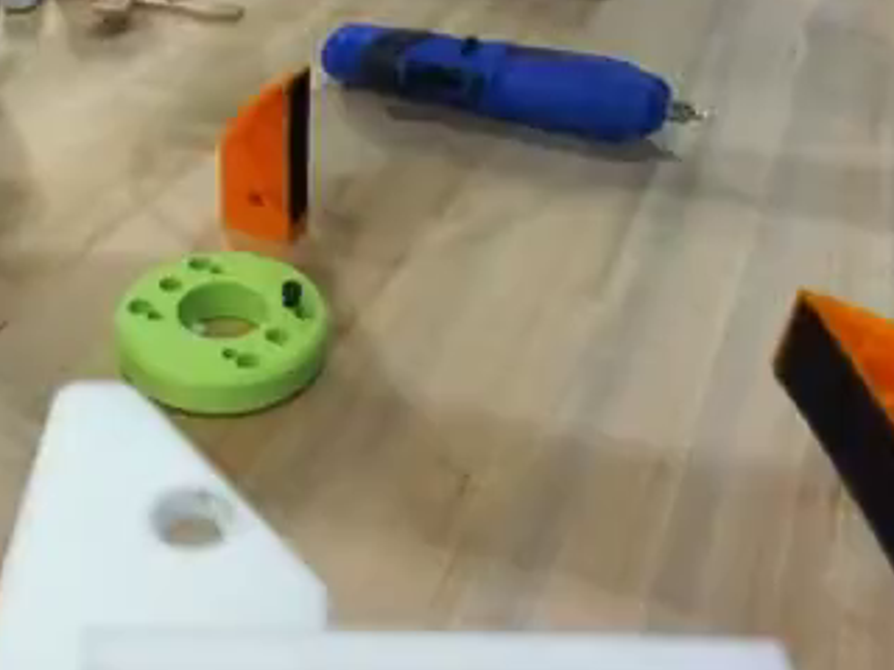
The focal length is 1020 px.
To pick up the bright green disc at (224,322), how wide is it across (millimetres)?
84 mm
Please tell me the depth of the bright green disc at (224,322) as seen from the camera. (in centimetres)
44.4 cm
